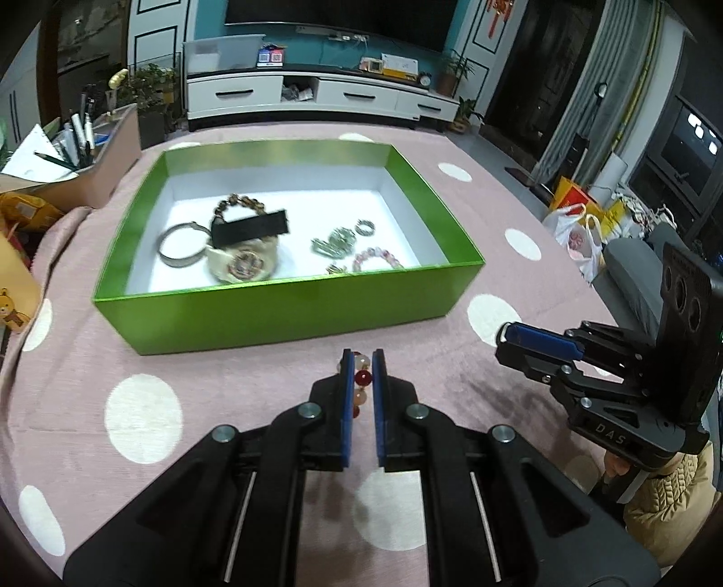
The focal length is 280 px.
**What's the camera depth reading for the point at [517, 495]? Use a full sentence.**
The distance between the lens and the point at [517, 495] is 4.3 cm.

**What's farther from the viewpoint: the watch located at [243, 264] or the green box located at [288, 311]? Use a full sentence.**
From the camera's viewpoint, the farther of the watch located at [243, 264] and the green box located at [288, 311] is the watch.

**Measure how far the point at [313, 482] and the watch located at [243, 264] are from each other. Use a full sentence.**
The actual distance between the point at [313, 482] and the watch located at [243, 264] is close to 16.9 cm.

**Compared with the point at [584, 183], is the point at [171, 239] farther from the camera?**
Nope.

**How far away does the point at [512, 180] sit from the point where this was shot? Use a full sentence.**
The point at [512, 180] has a depth from the camera of 180.4 cm.

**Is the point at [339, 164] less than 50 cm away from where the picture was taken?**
Yep.

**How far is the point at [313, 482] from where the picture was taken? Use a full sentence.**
The point at [313, 482] has a depth from the camera of 14.3 cm.

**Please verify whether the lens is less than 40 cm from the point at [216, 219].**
Yep.

